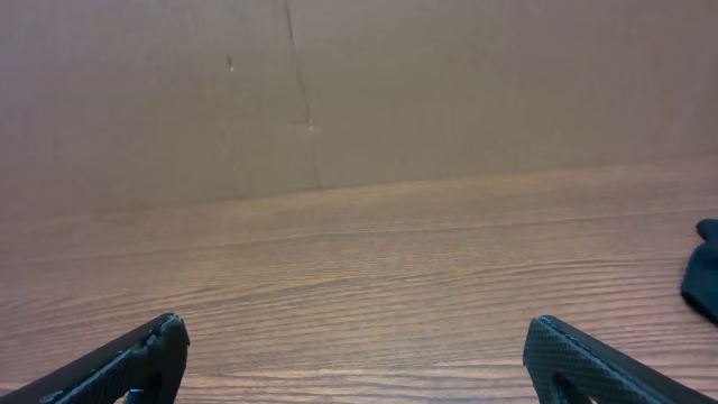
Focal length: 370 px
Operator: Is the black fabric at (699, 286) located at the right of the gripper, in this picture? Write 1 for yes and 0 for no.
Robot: 1
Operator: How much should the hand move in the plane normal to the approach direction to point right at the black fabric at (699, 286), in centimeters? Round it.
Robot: 31 cm right; 13 cm down.
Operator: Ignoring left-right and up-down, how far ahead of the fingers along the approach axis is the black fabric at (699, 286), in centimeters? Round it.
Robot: Approximately 19 cm.
